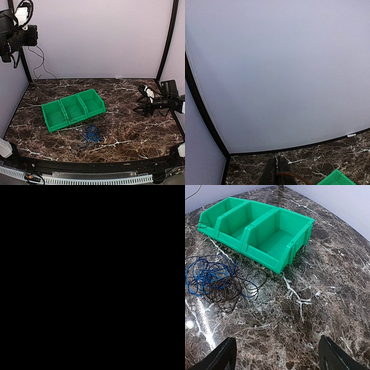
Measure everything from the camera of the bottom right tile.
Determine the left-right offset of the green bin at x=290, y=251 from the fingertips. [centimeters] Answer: 2.8 cm to the right, roughly.
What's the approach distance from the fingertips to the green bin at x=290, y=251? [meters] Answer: Still 0.220 m.
